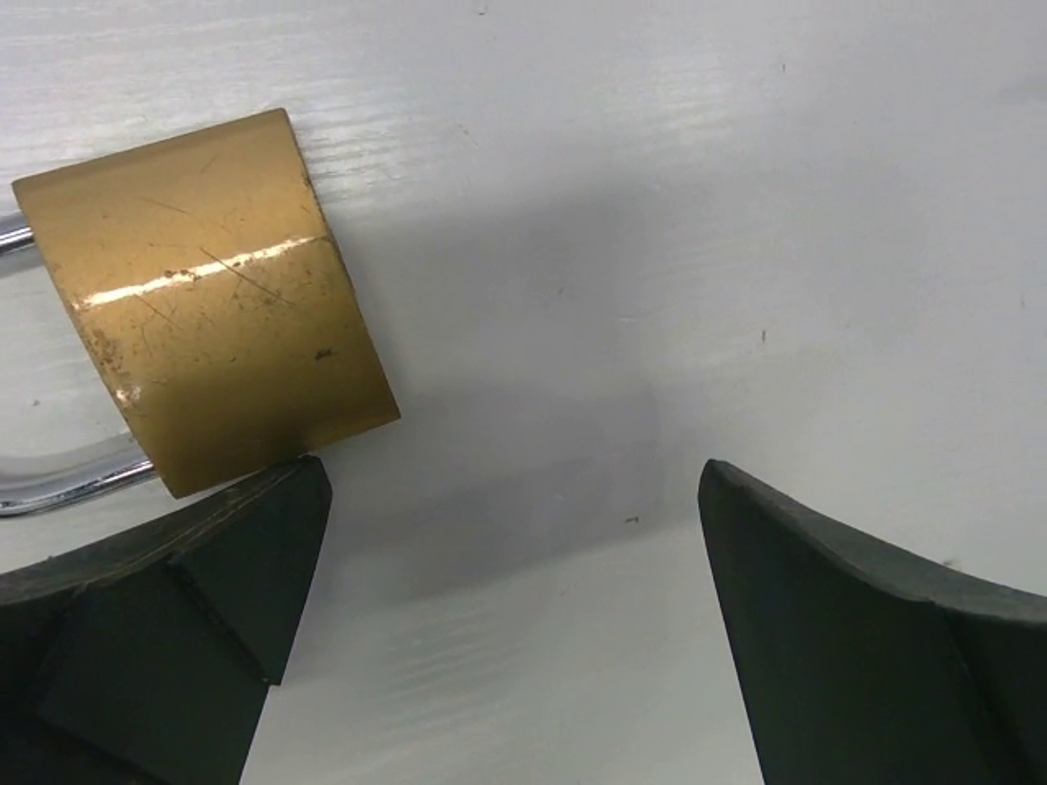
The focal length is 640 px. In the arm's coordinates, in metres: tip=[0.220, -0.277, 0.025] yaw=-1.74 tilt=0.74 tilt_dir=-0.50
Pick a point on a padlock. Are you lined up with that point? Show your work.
Padlock: pixel (190, 252)
Where the gripper would land if it went straight down: (497, 451)
Offset right in the picture ≈ -0.061 m
Offset up in the picture ≈ 0.048 m
Picture right, in the arm's axes = (cos(yaw), sin(yaw)) = (cos(-1.74), sin(-1.74)) = (-0.168, -0.986)
Picture up, in the arm's axes = (-sin(yaw), cos(yaw)) = (0.986, -0.168)
Move = offset right × picture right + offset up × picture up = -0.061 × (-0.168, -0.986) + 0.048 × (0.986, -0.168) = (0.058, 0.052) m
New position = tip + move = (0.220, -0.277) + (0.058, 0.052) = (0.278, -0.225) m
Distance to move = √(0.058² + 0.052²) = 0.078 m
Lined up (within 0.02 m)? 0.078 ≥ 0.02, so no
